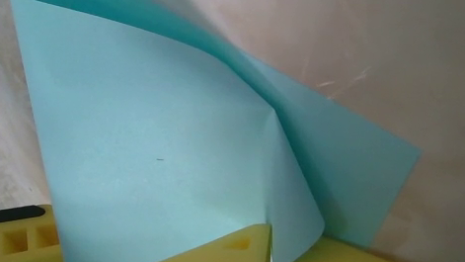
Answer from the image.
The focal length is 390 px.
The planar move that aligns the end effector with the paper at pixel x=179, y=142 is two centimetres to the left and two centimetres up.
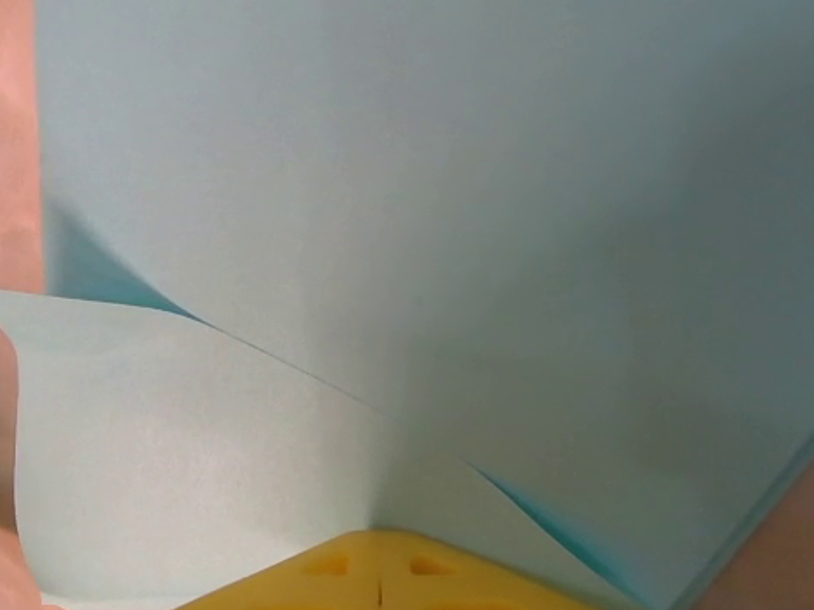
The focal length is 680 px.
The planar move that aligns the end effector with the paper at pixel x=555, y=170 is one centimetre to the right and six centimetres up.
